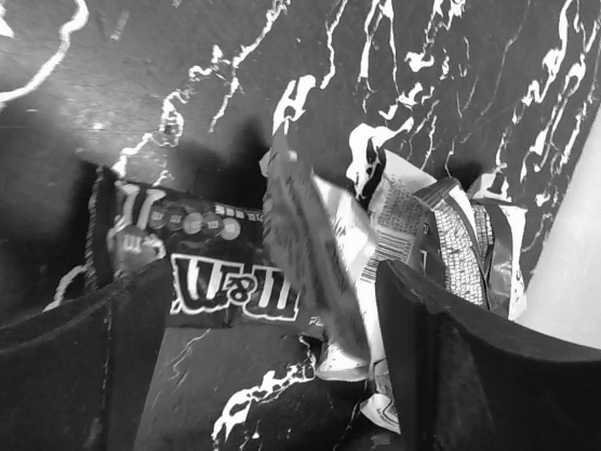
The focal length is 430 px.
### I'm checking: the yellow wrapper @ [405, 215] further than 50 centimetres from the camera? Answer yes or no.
no

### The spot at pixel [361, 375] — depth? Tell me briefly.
About 22.4 centimetres from the camera.

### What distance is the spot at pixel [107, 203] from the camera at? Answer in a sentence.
I'd say 14.4 centimetres.

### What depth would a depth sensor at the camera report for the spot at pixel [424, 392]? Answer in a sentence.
I'd say 10.0 centimetres.

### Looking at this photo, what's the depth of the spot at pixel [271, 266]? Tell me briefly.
Roughly 18.4 centimetres from the viewpoint.

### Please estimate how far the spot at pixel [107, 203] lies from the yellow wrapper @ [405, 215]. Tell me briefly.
Roughly 14.4 centimetres.

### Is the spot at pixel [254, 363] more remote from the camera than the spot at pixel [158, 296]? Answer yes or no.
yes

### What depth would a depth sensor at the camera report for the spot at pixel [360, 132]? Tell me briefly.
Roughly 22.2 centimetres from the viewpoint.

